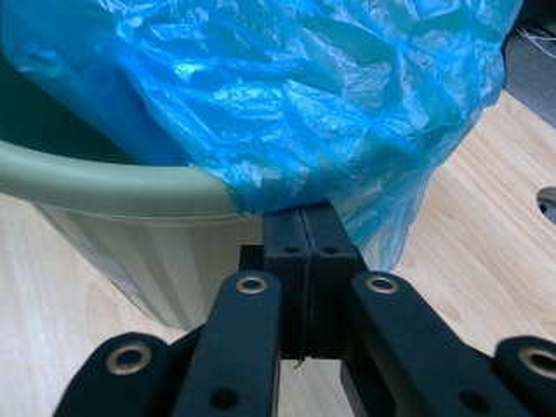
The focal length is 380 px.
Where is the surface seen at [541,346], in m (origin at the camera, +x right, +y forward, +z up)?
(0.039, 0.059, -0.021)

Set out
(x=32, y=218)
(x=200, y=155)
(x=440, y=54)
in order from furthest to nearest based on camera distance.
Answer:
(x=32, y=218) > (x=440, y=54) > (x=200, y=155)

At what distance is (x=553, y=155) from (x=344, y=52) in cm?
37.9

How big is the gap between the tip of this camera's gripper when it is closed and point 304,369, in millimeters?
170

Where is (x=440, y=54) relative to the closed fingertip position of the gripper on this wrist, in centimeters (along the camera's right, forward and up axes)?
(4.8, 0.7, 5.4)

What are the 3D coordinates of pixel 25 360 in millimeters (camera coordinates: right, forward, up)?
(-162, 231, -98)

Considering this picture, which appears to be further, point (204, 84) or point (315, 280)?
point (204, 84)

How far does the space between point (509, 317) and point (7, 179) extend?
323 millimetres

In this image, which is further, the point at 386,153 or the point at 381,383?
the point at 386,153

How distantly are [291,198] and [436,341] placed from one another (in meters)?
0.05

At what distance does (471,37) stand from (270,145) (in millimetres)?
82

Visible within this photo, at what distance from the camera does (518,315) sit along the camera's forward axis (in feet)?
0.95

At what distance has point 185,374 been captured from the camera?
0.06 meters

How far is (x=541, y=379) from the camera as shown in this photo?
0.175 feet

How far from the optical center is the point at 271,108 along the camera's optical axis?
0.10 m

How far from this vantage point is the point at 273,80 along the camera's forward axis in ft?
0.35

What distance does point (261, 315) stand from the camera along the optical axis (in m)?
0.06

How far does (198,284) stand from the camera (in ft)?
0.54

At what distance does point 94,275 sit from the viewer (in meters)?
0.27

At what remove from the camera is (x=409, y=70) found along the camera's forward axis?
0.372ft

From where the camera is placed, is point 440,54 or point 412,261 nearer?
point 440,54

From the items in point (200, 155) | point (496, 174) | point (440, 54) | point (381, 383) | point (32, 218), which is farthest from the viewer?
point (496, 174)

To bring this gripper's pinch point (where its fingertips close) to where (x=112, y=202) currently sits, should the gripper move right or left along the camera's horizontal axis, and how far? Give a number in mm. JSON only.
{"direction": "left", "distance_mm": 41}

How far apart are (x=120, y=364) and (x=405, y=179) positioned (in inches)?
3.53

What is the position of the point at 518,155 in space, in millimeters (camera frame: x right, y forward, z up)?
(239, 388, 53)

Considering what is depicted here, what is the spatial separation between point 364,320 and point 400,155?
50 millimetres

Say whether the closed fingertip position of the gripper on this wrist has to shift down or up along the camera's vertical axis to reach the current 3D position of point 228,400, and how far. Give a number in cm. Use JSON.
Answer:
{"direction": "down", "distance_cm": 1.9}
